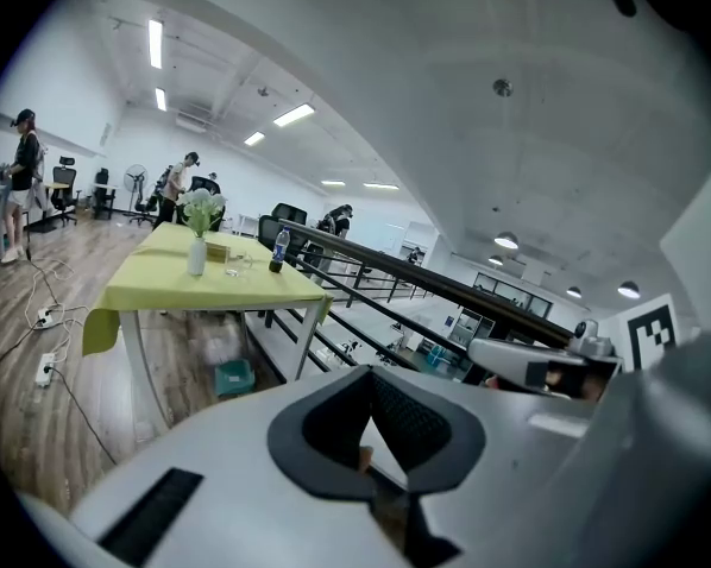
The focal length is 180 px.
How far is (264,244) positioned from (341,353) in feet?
4.080

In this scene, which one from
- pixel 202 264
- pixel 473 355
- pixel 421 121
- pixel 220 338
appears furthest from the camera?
pixel 421 121

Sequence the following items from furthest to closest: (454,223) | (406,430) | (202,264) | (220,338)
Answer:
(454,223) → (220,338) → (202,264) → (406,430)

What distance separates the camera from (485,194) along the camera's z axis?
303.7 cm

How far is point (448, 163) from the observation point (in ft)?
7.571

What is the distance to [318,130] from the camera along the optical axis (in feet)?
10.600

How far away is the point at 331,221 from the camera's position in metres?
2.647

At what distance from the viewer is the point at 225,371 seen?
38.11 inches

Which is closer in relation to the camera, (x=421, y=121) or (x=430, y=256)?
(x=421, y=121)

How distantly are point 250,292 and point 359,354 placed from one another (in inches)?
144.84

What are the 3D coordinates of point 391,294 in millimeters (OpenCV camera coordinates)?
(707, 199, 3456)

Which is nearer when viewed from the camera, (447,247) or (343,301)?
(343,301)

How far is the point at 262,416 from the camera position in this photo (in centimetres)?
5.7

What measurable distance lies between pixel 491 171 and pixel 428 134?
1.595 meters

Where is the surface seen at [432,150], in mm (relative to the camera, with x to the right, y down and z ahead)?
(1039, -1847, 1999)

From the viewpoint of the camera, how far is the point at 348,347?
3916 mm

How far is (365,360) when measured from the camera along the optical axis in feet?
12.539

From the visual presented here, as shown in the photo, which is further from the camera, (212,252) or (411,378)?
(212,252)

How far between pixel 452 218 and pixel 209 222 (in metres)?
4.576

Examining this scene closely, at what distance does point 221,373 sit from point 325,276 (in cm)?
92.1

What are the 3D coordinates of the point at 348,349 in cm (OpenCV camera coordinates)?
(-15.3, 148.0, 390.3)

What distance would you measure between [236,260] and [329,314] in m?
0.557

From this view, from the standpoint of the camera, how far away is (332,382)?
0.088 metres
